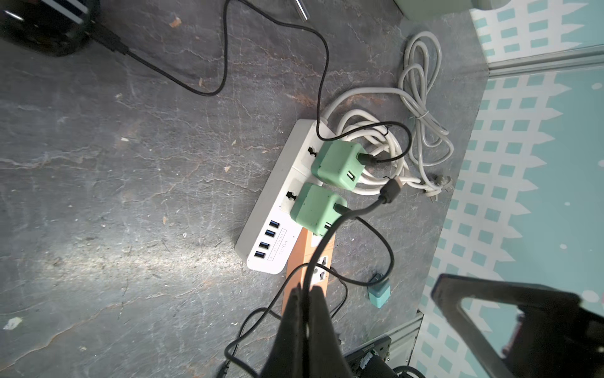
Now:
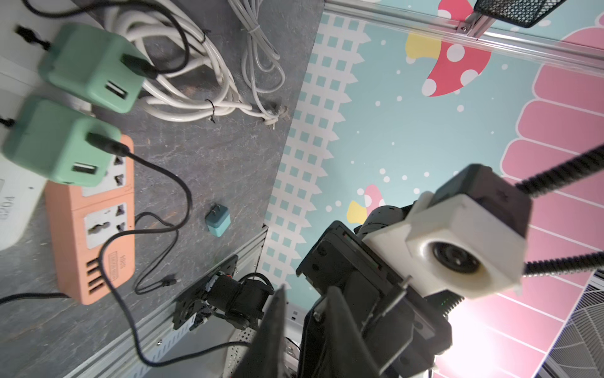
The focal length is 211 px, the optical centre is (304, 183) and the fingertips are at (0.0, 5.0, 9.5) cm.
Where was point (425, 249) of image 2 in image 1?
out of view
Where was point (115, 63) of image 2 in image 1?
[353, 159]
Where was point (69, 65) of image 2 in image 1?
[328, 164]
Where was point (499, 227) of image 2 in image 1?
out of view
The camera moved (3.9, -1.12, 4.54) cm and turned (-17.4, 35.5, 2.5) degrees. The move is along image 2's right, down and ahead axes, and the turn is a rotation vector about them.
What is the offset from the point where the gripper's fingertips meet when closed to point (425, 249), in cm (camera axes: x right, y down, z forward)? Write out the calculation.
Match in image 1: out of view, so can't triangulate
Depth ≈ 9.8 cm
Right of the camera ≈ 5.6 cm
Down from the camera ≈ 2.9 cm
From the fingertips = (right, down, depth) - fingertips = (5.6, 2.9, 9.8) - (0.0, 5.0, 9.5) = (5.6, -2.1, 0.3) cm
If I closed now, would that point be between the fingertips? no
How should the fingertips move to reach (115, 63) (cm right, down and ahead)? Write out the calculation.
Match in image 1: (353, 159)
Lens distortion: small
With the camera's turn undone = (353, 159) rotated by (17.4, -35.5, -2.5) degrees = (211, 84)
Parallax in x = 211 - 115 = 96 px
Pixels from centre = 211 - 304 = -93 px
Depth = (focal length × move right - pixels from centre × move ahead) / parallax = (211 × 3.9 - (-93) × 4.54) / 96 = (822.9 - (-422.22)) / 96 = 1245.12 / 96 = 13.0 cm
Right of the camera ≈ -11.7 cm
Down from the camera ≈ -7.0 cm
From the fingertips = (right, down, depth) - fingertips = (-11.7, -7.0, 13.0) - (0.0, 5.0, 9.5) = (-11.7, -12.0, 3.5) cm
If I closed now, would that point be between the fingertips? no
